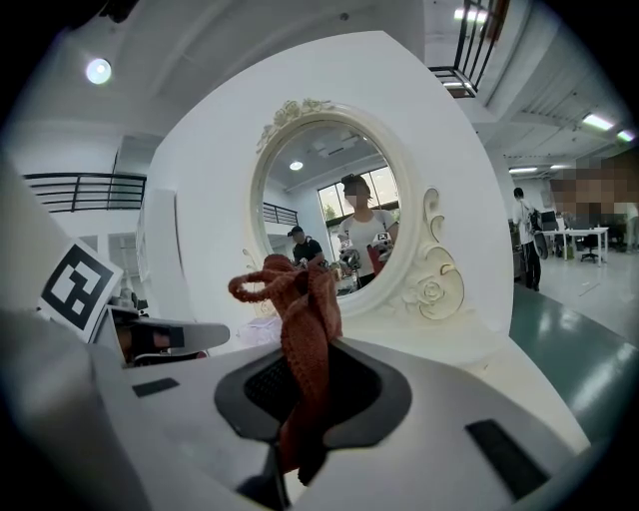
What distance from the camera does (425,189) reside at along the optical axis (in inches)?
11.03

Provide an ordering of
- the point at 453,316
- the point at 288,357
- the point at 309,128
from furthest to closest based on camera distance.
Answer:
the point at 309,128 → the point at 453,316 → the point at 288,357

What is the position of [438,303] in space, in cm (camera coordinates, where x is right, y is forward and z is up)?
(27.3, 28.7, -10.7)

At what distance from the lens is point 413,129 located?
0.280 metres

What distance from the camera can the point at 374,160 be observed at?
0.342 m

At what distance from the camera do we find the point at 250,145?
0.479m

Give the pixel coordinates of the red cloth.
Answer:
[300,299]

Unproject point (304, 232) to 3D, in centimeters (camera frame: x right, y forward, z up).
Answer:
(-5.0, 47.4, 8.1)

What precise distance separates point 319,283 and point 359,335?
362 millimetres

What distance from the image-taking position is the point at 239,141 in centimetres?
51.7

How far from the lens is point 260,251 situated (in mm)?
496

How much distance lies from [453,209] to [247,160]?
67.4 centimetres

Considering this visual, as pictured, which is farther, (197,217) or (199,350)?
(197,217)

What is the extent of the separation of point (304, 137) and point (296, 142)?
32 millimetres

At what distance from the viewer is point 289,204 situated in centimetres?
48.3

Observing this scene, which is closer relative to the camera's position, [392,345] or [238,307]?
[392,345]

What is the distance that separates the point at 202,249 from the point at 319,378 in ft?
3.020

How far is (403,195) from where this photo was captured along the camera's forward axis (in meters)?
0.302
